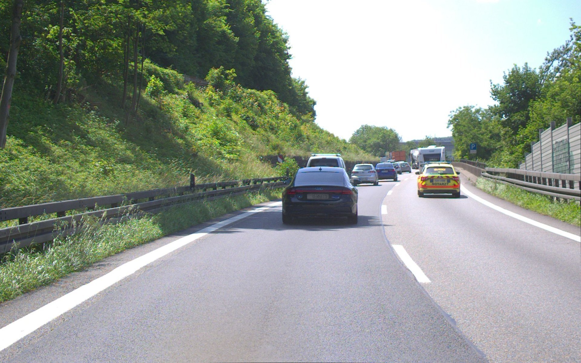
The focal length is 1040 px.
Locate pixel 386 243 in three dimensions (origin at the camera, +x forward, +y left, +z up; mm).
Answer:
(19806, -1867, -1252)

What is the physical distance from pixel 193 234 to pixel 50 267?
9020 mm

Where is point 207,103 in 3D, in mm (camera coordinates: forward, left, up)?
(58464, 4556, 4149)

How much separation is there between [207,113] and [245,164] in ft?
28.4

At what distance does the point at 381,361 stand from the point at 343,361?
30cm

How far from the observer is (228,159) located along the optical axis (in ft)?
160

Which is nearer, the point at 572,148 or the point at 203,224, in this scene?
the point at 203,224

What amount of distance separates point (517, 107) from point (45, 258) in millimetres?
66068

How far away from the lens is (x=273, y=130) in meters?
65.9

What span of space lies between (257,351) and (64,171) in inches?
1057

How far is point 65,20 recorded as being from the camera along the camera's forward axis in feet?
155

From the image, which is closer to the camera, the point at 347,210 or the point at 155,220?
the point at 155,220

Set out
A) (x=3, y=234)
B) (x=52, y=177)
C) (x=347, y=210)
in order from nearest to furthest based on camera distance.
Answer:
1. (x=3, y=234)
2. (x=347, y=210)
3. (x=52, y=177)

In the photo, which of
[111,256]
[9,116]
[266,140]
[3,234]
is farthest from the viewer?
[266,140]

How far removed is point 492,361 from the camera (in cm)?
805

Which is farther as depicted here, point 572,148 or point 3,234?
point 572,148

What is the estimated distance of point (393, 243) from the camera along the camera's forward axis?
1967 cm

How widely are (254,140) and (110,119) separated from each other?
1359cm

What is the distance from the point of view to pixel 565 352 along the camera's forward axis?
28.5ft

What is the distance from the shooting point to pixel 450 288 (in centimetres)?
1304

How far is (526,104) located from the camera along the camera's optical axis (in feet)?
251

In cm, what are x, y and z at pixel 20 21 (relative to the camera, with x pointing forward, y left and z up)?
(4215, 1090, 633)

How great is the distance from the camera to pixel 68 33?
4237 cm
